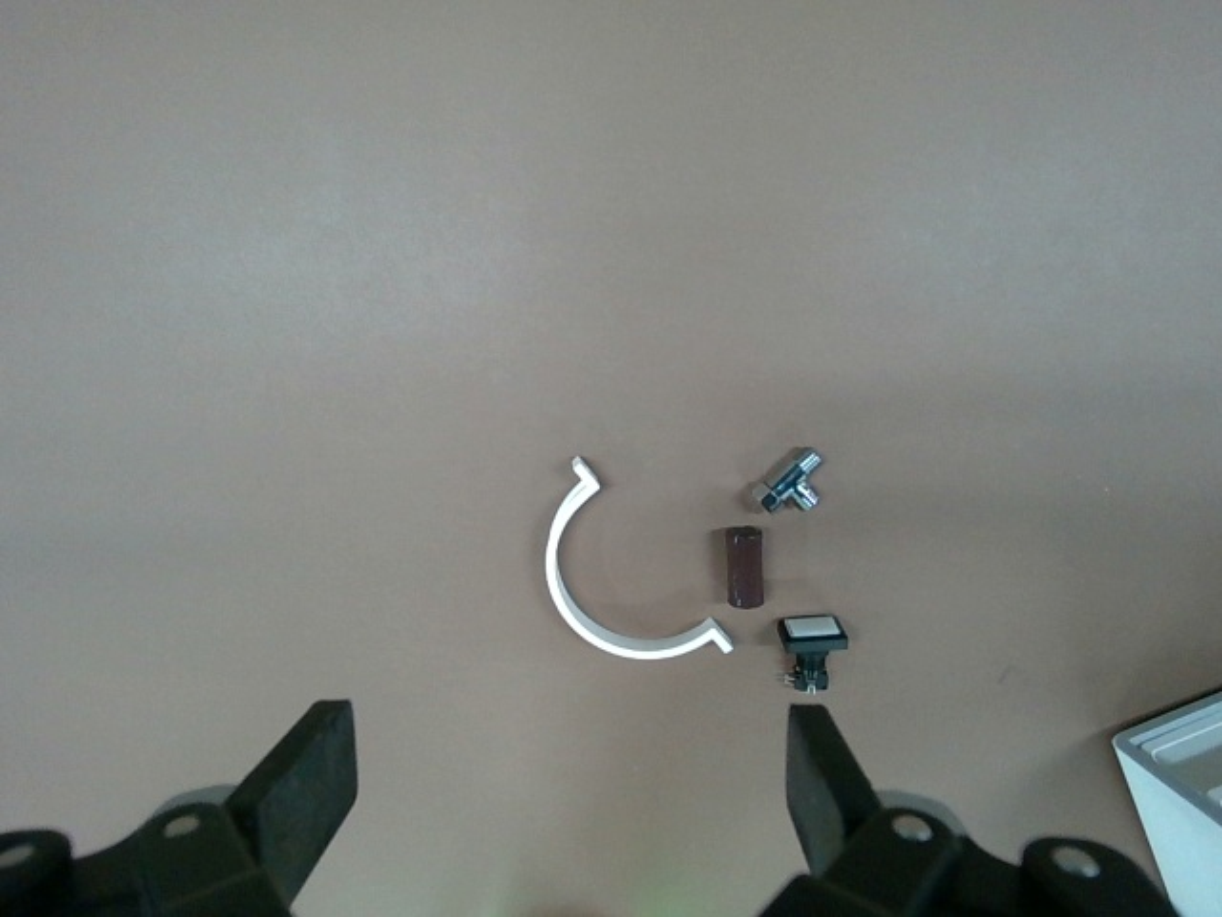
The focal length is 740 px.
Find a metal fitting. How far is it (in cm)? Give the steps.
Pixel: (787, 486)
Endpoints: (769, 511), (820, 459)
Size in pixels = sqrt((820 - 769)^2 + (511 - 459)^2) = 73 px
Physical size: about 5.6 cm
Depth = focal length * physical size / size in pixels = 740 * 5.6 / 73 = 56.8 cm
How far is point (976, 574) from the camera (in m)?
0.615
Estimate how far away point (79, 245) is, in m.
0.554
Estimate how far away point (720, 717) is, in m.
0.637
